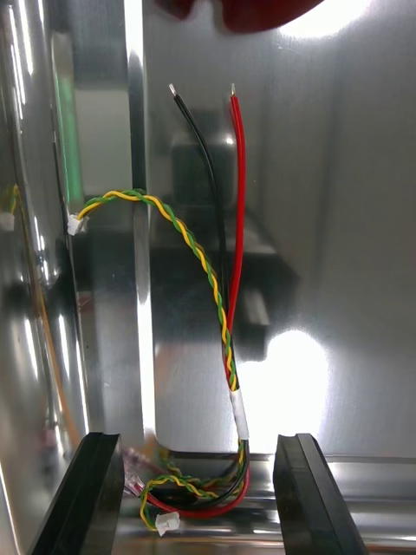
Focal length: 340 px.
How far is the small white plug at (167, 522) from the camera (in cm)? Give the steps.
Actual size ≈ 1.1 cm
Opposite edges: (156, 527), (179, 517)
Size in the image = √((179 - 156)² + (527 - 517)²) = 25 px
Depth = focal length × actual size / size in the image = 340 × 1.1 / 25 = 15.0 cm
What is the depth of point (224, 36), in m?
0.095
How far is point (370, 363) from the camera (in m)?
0.128
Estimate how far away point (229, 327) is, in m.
0.123
